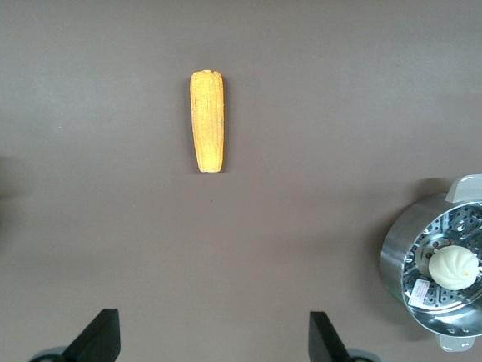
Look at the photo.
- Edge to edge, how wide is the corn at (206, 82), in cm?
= 4.8
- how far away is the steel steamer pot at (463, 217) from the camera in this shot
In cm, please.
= 56.9
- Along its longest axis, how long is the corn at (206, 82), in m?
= 0.151
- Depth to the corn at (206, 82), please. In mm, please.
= 473
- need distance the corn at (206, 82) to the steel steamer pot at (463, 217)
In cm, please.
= 50.1
